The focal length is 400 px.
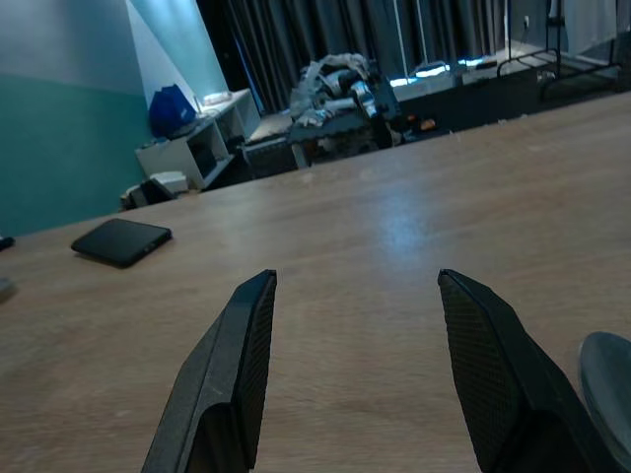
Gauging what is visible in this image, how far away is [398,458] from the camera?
0.560 feet

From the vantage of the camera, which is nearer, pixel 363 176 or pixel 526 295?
pixel 526 295

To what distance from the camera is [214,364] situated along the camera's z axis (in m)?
0.072

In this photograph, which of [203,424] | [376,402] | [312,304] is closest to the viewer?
[203,424]

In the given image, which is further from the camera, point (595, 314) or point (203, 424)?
point (595, 314)

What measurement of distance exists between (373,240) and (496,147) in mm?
195

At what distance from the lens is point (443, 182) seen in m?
0.389

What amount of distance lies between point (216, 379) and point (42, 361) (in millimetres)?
327

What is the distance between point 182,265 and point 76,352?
11.7 cm

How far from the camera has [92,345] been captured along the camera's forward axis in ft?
1.048

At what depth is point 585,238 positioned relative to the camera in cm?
26.0

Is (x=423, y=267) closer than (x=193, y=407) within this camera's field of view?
No

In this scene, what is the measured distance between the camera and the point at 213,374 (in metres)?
0.070

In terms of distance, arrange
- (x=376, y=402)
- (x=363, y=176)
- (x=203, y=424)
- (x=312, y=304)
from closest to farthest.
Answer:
1. (x=203, y=424)
2. (x=376, y=402)
3. (x=312, y=304)
4. (x=363, y=176)

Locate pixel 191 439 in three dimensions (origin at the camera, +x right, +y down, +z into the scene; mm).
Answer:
(-19, 32, 63)

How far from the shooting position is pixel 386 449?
0.176 metres

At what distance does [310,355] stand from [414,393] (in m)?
0.067

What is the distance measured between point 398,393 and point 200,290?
204 millimetres

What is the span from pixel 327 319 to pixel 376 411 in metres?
0.078

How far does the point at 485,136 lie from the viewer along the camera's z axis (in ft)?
1.484

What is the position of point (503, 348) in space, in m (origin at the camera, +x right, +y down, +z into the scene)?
(0.035, 0.021, 0.073)

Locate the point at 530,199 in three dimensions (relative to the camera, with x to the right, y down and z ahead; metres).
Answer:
(0.174, -0.028, 0.321)

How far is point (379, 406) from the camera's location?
0.195m
